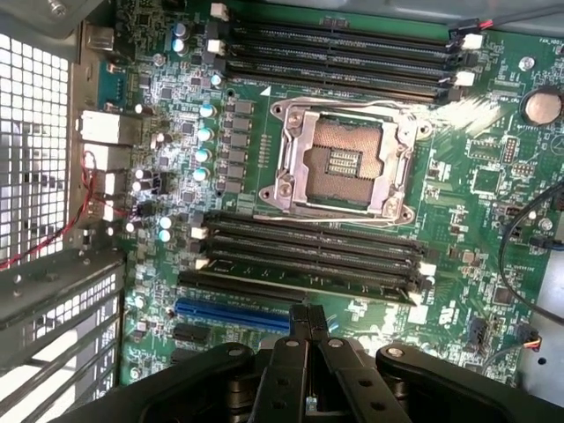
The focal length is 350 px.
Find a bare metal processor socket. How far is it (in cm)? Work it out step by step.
Location: (344, 163)
Edges: (279, 158), (409, 164)
Span in the image = sqrt((409 - 279)**2 + (164 - 158)**2) = 130 px
True span ~ 8.2 cm
Distance = focal length * true span / span in the image = 350 * 8.2 / 130 = 22.1 cm
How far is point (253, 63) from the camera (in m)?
0.219
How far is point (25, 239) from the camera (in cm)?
18.2
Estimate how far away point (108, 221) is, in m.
0.241
